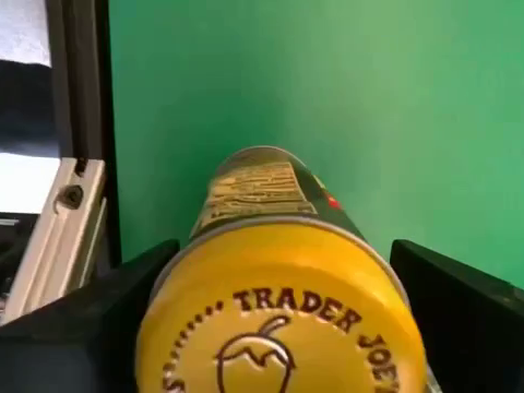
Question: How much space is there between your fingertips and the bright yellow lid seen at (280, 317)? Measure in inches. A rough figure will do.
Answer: 2

